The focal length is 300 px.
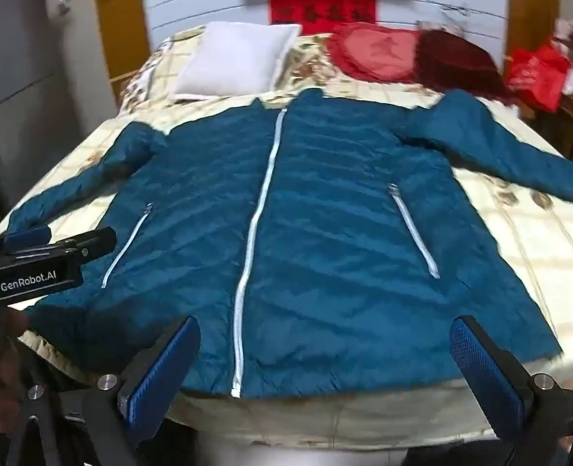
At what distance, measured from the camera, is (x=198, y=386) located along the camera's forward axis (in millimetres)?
206

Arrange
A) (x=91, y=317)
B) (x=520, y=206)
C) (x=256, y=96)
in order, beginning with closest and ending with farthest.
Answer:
(x=91, y=317) → (x=520, y=206) → (x=256, y=96)

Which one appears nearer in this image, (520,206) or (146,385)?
(146,385)

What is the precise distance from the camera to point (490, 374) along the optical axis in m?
0.067

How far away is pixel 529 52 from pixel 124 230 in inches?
62.63

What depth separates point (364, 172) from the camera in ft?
1.321

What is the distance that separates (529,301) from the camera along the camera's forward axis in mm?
203

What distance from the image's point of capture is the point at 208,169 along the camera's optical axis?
0.469 meters

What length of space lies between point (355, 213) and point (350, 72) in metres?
1.003

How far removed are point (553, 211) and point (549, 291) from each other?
0.597ft

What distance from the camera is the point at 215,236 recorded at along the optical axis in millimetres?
322

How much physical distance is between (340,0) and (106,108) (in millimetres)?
1416

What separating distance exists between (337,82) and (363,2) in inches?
17.42

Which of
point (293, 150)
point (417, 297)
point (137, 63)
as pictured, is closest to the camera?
point (417, 297)

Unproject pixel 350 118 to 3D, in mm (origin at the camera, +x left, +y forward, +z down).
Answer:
(-123, 555, -230)

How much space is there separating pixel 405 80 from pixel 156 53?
1.093m

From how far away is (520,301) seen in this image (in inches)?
8.08

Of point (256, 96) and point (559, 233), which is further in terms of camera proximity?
point (256, 96)

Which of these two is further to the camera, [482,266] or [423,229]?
[423,229]

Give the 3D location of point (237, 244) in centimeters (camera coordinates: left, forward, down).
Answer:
(5.1, 30.8, 1.2)

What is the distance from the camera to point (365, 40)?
1029mm

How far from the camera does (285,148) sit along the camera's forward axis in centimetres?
49.2

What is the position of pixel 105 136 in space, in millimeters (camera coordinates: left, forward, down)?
(568, 769, -292)
